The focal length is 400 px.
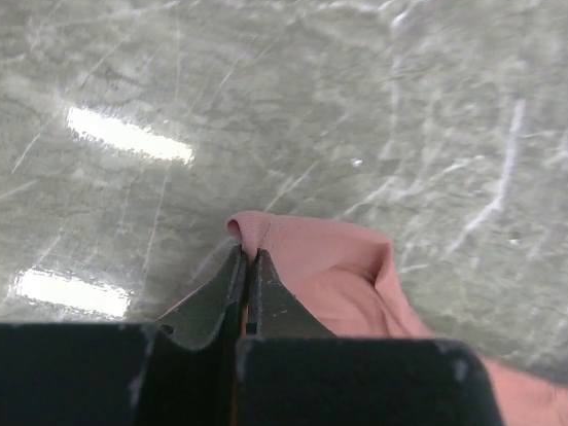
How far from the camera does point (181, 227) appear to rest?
28.9 centimetres

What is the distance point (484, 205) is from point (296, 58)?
21.2cm

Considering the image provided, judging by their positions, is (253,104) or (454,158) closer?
(253,104)

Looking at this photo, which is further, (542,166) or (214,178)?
(542,166)

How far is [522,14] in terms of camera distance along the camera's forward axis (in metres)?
0.358

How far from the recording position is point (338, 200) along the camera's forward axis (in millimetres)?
323

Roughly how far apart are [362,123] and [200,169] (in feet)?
0.440

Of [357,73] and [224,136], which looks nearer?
[224,136]

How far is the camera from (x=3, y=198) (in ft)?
0.835

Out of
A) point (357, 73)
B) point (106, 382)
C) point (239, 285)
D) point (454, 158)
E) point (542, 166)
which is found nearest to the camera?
point (106, 382)

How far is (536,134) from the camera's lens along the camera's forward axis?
1.231 ft

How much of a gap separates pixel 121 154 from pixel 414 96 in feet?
0.769

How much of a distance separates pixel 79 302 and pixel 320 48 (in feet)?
0.838

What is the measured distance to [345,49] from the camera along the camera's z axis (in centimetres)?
31.3

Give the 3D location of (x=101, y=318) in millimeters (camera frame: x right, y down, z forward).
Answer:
(-129, 75, 279)

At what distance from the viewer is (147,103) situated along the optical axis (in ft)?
0.902

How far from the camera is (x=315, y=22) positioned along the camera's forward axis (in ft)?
0.998

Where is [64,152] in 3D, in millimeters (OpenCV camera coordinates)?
(-147, -40, 263)

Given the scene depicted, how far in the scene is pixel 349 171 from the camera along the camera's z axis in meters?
0.324

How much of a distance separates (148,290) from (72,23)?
18.8cm

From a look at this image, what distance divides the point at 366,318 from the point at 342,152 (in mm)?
128

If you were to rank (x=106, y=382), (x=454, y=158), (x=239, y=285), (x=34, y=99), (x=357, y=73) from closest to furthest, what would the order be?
(x=106, y=382), (x=239, y=285), (x=34, y=99), (x=357, y=73), (x=454, y=158)

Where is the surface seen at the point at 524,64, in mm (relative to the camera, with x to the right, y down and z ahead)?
(215, -133, 364)
